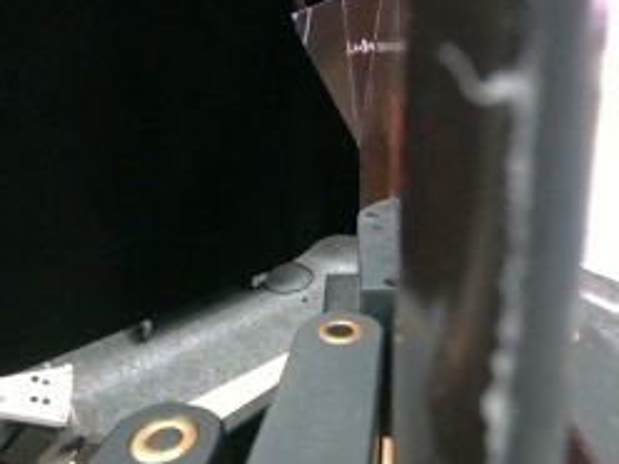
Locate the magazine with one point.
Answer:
[490, 198]

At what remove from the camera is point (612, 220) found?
1445 millimetres

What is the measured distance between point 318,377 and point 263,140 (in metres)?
1.501

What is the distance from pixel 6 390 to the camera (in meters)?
0.356

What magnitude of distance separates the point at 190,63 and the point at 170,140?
7.74 inches

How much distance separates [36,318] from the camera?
4.501 feet

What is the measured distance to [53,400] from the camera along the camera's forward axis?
1.198 ft

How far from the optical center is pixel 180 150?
55.52 inches

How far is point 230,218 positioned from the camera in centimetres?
157.8

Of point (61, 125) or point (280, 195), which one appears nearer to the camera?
point (61, 125)

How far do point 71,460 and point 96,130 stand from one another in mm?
971

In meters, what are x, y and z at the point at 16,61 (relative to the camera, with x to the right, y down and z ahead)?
(-0.582, -0.344, 1.135)

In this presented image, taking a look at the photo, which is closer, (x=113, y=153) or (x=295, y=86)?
(x=113, y=153)

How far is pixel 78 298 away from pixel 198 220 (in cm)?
34.7

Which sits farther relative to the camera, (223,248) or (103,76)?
(223,248)

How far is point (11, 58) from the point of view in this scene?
1129mm

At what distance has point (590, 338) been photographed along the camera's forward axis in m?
0.072

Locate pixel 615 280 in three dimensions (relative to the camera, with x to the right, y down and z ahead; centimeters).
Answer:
(89.9, 14.4, 150.8)
